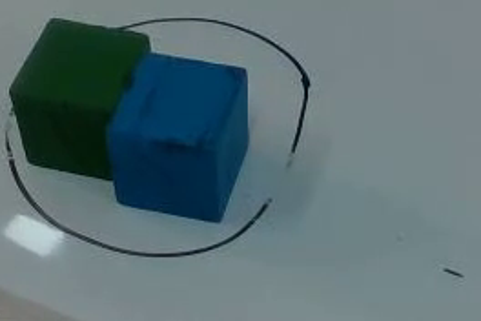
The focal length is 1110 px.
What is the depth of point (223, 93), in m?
0.467
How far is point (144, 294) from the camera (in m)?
0.464
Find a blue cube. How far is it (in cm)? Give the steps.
Location: (179, 132)
Edge pixels: (164, 213), (192, 60)
Span in the image = √((192 - 164)² + (213 - 60)²) = 156 px
Actual span ≈ 6.8 cm
Distance = focal length · actual span / span in the image = 1110 · 6.8 / 156 = 48.4 cm
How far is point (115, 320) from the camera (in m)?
0.457
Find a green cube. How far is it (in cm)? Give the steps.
Location: (70, 84)
Edge pixels: (49, 167), (92, 26)
Span in the image = √((92 - 49)² + (167 - 26)²) = 147 px
Actual span ≈ 6.7 cm
Distance = focal length · actual span / span in the image = 1110 · 6.7 / 147 = 50.6 cm
